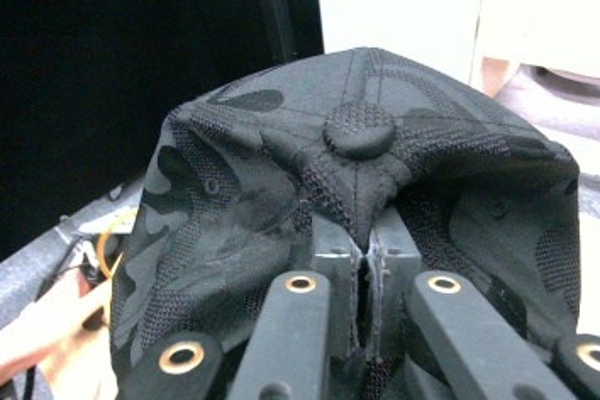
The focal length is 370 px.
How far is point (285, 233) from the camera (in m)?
0.11
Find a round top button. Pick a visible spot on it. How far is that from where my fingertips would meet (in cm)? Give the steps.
Where the fingertips would meet: pixel (347, 223), depth ≈ 11.2 cm
Round top button: pixel (360, 134), depth ≈ 9.9 cm
Ahead = object depth - fingertip depth = 9.9 - 11.2 = -1.3 cm
Right of the fingertips ≈ 0.2 cm
Down from the fingertips ≈ -2.4 cm
Straight-line distance = √(ahead² + right² + down²) = √((-1.3)² + 0.2² + (-2.4)²) = 2.7 cm
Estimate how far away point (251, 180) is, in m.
0.12
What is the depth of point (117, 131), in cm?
148.4
